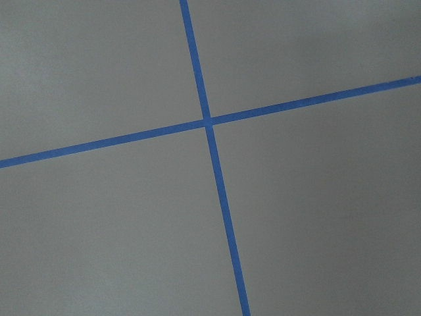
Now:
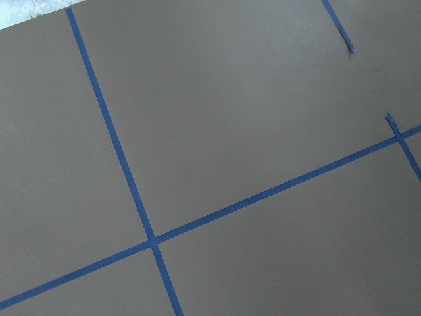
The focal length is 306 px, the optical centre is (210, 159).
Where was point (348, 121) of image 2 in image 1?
out of view
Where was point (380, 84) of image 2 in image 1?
out of view
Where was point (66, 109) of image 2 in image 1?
out of view
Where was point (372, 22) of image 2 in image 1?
out of view
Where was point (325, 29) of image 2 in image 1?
out of view
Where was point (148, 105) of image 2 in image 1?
out of view
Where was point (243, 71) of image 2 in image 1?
out of view
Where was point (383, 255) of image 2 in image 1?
out of view
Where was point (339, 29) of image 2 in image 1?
out of view
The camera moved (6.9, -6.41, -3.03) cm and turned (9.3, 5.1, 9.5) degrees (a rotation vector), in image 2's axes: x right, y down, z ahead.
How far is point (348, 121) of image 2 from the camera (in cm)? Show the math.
Same point in image 1: out of view, so can't triangulate
Estimated depth ≈ 47.3 cm
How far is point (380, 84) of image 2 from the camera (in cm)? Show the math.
Same point in image 1: out of view, so can't triangulate
Estimated depth ≈ 48.7 cm
